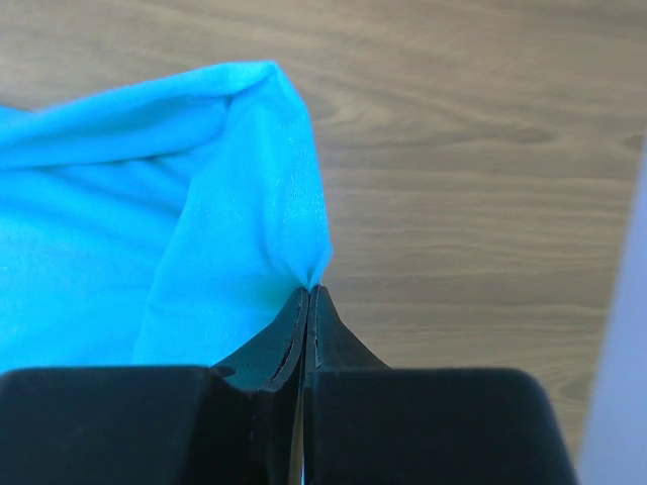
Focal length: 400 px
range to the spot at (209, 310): 7.3 inches.
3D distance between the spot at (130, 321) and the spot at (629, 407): 12.9 inches.
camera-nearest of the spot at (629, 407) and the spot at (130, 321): The spot at (130, 321).
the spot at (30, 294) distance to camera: 6.6 inches.
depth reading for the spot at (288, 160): 7.3 inches.
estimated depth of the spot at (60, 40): 6.3 inches.
